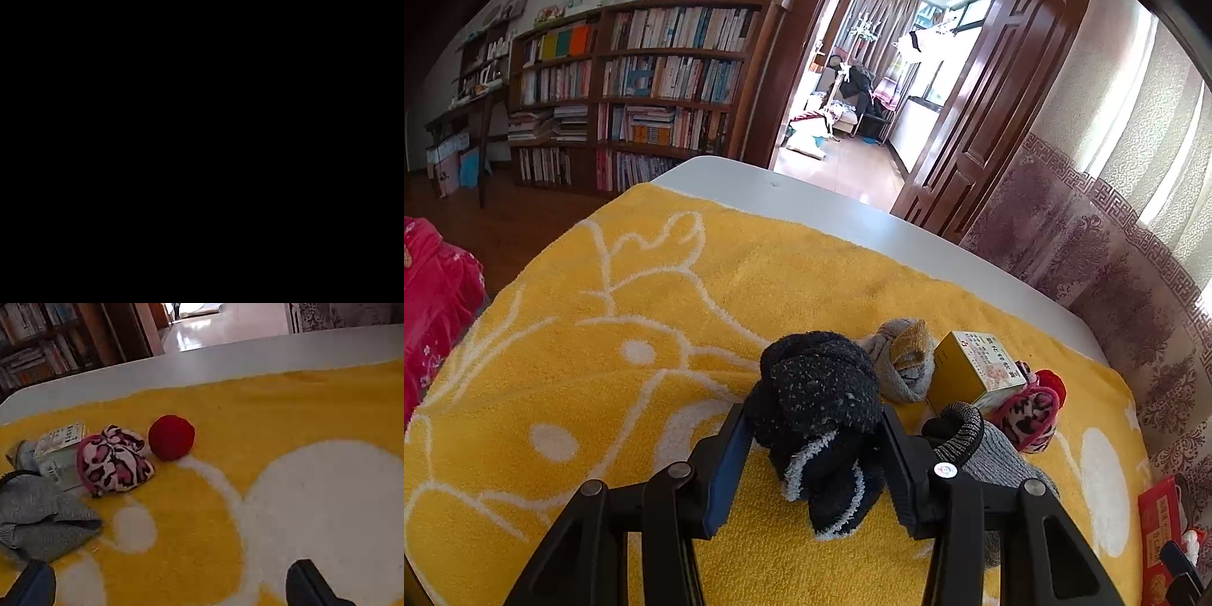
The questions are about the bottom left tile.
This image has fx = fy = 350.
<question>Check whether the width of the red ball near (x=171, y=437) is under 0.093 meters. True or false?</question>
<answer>True.</answer>
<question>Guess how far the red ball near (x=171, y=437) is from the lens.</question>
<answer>0.295 meters.</answer>
